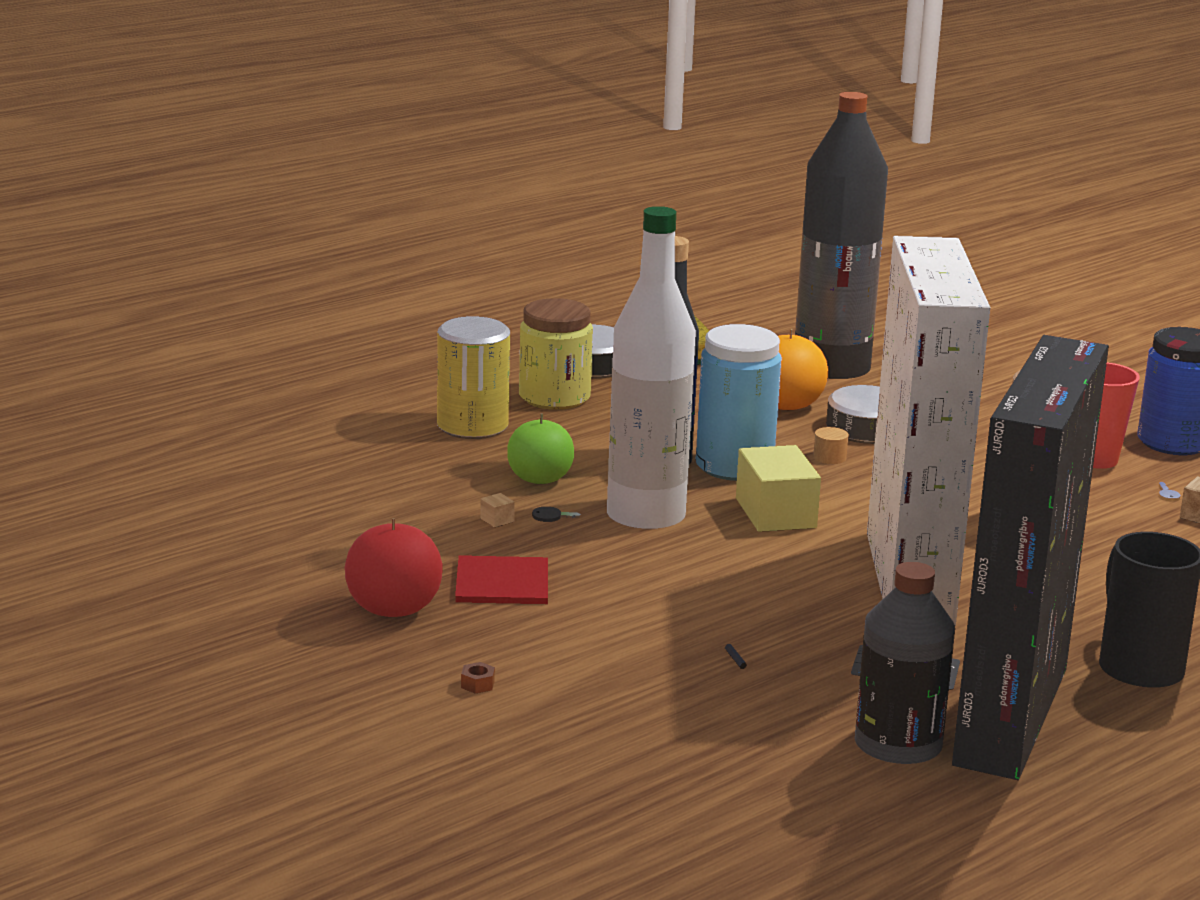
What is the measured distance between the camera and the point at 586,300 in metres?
2.715

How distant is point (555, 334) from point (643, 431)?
0.300m

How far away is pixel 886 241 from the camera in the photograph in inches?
116.94

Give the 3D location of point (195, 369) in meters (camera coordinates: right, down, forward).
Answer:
(-0.443, -0.088, 2.464)

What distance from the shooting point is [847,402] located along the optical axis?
2346 millimetres

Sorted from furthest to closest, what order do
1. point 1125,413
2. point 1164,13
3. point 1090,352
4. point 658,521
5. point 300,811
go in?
point 1164,13 > point 1125,413 > point 658,521 > point 1090,352 > point 300,811

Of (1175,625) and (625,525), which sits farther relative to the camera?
(625,525)

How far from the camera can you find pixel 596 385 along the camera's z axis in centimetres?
246.1

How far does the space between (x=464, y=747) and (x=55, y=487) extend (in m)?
0.624

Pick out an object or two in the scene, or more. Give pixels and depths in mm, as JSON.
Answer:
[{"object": "bottle", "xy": [651, 389], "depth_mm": 2072}, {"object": "box", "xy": [927, 413], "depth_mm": 1886}]

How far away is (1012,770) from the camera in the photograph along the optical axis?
1.730 meters

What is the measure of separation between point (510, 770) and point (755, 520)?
500 mm

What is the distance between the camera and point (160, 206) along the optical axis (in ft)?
9.851

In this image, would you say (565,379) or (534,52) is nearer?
(565,379)

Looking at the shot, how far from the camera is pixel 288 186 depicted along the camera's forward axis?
122.31 inches

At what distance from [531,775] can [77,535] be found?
1.914 ft

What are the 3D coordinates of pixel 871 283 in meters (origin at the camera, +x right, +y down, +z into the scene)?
(0.299, -0.183, 2.474)

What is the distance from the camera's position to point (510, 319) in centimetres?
264.5
